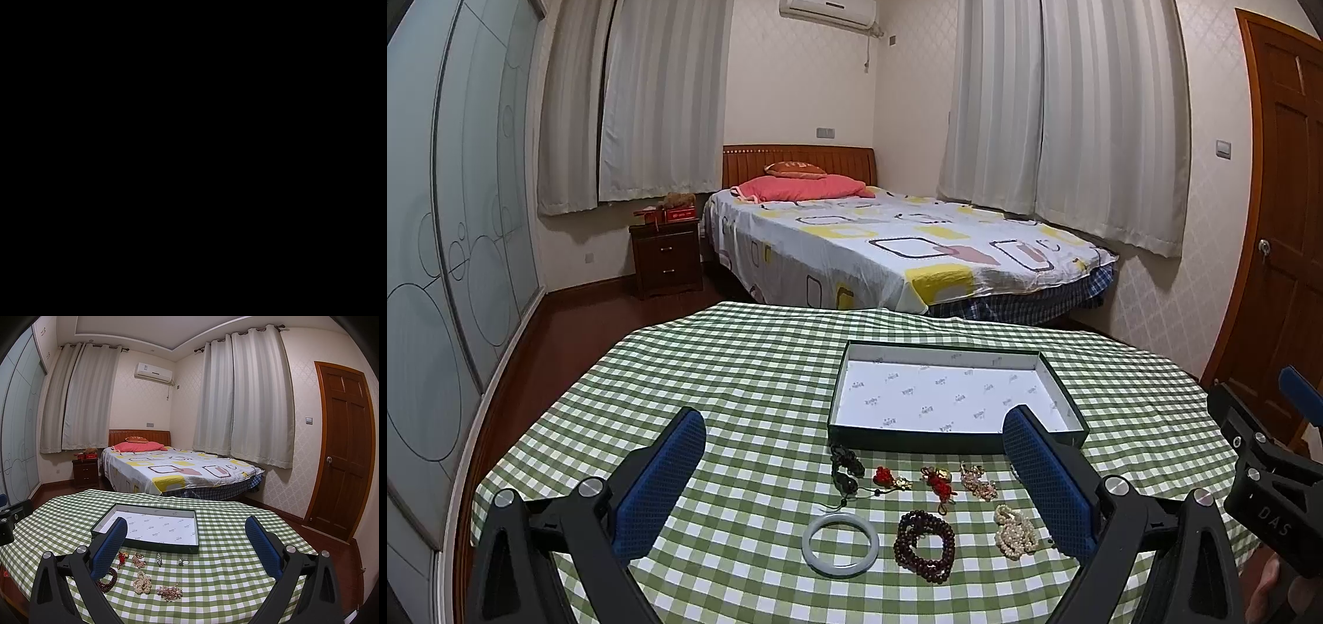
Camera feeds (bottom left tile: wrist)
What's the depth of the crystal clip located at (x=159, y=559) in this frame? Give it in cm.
32.7 centimetres or so.
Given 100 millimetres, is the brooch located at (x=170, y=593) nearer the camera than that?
nope
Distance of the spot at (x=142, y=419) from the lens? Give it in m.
Estimated at 2.774 metres.
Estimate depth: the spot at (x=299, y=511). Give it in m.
Approximately 1.302 metres.
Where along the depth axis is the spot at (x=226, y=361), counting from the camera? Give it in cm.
164.8 centimetres or so.
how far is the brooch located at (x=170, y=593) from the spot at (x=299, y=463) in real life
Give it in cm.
That's roughly 174.0 centimetres.
